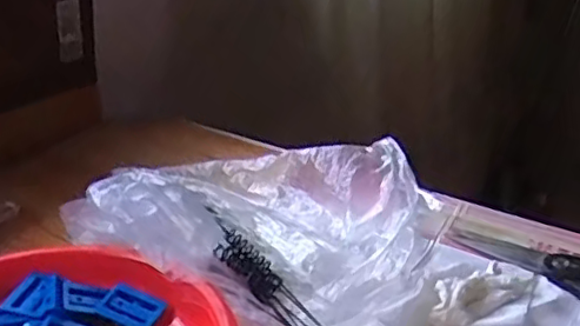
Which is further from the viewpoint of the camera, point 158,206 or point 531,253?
point 531,253

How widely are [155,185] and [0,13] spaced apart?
1.215ft

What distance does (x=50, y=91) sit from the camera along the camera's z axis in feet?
2.733

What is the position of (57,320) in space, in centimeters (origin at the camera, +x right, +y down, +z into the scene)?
(-17.4, 11.9, 53.8)

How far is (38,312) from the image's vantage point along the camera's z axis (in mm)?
554

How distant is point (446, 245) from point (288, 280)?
6.00 inches

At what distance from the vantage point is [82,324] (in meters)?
0.540

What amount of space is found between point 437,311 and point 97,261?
0.282m

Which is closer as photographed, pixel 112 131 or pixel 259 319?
pixel 259 319

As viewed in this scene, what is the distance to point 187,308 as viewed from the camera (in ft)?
1.784

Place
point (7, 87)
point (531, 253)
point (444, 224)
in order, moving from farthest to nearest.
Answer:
point (7, 87) → point (444, 224) → point (531, 253)

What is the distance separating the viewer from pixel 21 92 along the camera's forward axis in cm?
81.7

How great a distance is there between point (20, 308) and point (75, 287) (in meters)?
0.042

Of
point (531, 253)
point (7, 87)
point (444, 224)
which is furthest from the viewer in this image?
point (7, 87)

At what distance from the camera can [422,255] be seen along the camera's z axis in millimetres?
601

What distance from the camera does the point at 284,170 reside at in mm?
631

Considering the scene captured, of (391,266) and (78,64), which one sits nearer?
(391,266)

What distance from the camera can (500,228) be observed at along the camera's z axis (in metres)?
0.626

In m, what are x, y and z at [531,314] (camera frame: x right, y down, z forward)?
(0.188, 0.118, 0.518)

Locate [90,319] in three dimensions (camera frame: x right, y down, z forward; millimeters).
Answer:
(-152, 120, 546)

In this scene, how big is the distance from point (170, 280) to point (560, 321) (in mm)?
306

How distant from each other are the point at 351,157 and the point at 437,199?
127mm

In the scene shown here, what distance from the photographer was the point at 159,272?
1.830ft
